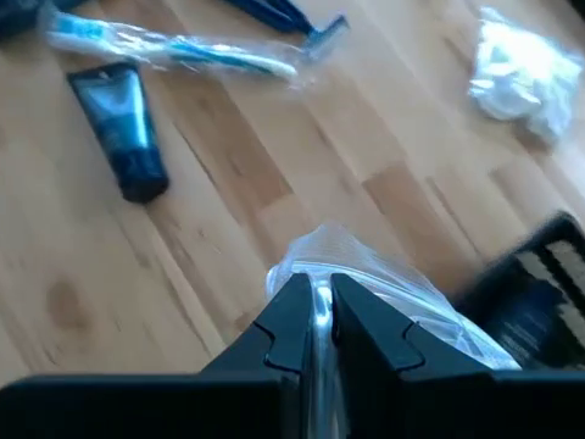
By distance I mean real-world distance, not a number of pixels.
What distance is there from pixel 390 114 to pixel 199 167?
14.6 centimetres

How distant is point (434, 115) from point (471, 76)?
0.054 meters

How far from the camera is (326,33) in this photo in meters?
0.296

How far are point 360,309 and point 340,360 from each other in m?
0.016

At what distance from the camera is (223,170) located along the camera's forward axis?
0.259 metres

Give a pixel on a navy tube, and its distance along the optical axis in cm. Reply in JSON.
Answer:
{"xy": [122, 132], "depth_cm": 23.0}

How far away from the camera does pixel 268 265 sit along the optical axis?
0.248 meters

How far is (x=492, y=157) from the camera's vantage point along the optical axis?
30.1cm

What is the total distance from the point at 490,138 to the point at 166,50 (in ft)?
0.815

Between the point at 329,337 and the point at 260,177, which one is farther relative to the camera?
the point at 260,177

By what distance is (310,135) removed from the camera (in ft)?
0.908

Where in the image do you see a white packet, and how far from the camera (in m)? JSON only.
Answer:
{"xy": [523, 71], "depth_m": 0.299}

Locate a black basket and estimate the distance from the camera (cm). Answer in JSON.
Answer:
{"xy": [553, 293], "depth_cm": 24.6}

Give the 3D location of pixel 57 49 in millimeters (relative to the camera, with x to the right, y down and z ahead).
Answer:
(-157, -114, 258)

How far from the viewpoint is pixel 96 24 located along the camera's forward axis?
25.4 centimetres

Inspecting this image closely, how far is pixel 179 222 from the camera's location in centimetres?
24.5

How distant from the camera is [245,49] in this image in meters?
0.280

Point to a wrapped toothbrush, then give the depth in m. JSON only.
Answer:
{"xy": [176, 50], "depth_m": 0.267}

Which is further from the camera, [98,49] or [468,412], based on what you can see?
[98,49]

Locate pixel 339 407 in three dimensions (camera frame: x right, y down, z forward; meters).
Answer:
(0.011, 0.042, 0.088)

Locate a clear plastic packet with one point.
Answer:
[377, 283]
